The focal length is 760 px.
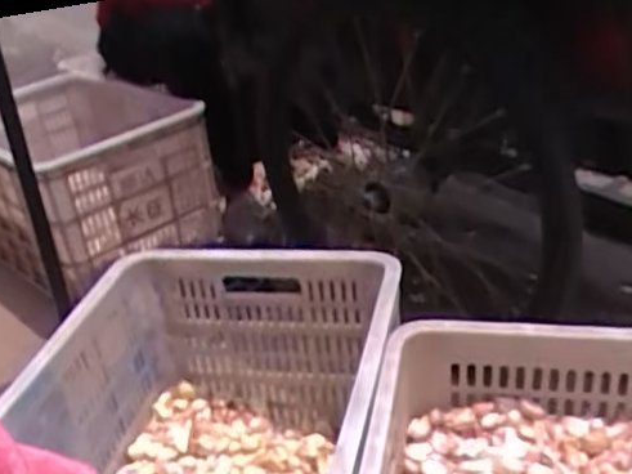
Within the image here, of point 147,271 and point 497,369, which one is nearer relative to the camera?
point 497,369

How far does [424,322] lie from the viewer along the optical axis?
80.8 cm

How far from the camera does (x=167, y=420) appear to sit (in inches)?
39.94

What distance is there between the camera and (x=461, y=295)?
1230 mm

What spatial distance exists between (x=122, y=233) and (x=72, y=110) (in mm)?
555

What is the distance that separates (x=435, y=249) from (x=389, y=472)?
490 mm

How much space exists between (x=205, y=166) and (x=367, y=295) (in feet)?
2.405

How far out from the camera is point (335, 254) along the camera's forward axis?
94.8 centimetres

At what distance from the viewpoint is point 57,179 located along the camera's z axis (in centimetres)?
132.4

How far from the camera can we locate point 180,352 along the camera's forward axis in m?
1.066

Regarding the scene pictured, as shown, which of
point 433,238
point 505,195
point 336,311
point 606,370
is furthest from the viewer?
point 505,195

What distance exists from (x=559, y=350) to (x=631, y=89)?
0.877 ft

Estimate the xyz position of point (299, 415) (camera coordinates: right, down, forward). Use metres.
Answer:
(-0.024, 0.250, 1.075)

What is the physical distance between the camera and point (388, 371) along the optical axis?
0.741 meters

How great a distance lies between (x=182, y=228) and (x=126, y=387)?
0.628 metres

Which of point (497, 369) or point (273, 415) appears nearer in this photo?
point (497, 369)

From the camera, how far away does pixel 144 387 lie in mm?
1024

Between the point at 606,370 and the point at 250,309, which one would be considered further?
the point at 250,309

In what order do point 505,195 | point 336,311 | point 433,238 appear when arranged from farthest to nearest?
point 505,195
point 433,238
point 336,311

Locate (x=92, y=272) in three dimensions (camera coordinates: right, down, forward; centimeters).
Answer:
(-42.2, 6.7, 143.8)

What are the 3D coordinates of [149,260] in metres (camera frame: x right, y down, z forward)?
(-0.218, 0.031, 1.004)

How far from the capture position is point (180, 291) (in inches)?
40.21

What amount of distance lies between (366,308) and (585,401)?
0.285 metres
